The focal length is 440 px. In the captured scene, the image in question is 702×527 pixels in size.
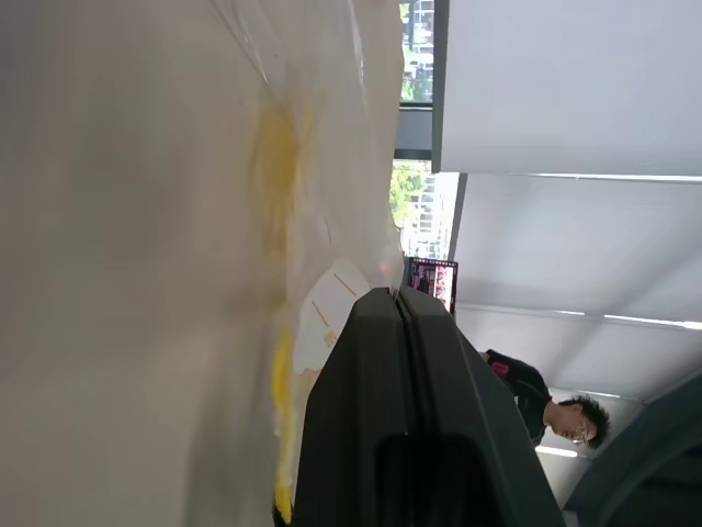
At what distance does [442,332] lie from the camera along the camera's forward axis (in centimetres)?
7.1

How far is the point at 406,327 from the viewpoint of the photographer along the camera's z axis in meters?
0.076

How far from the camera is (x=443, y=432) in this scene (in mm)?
57

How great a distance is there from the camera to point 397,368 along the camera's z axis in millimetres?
67

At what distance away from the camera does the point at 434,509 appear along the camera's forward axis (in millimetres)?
61

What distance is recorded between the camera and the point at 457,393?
0.061 metres
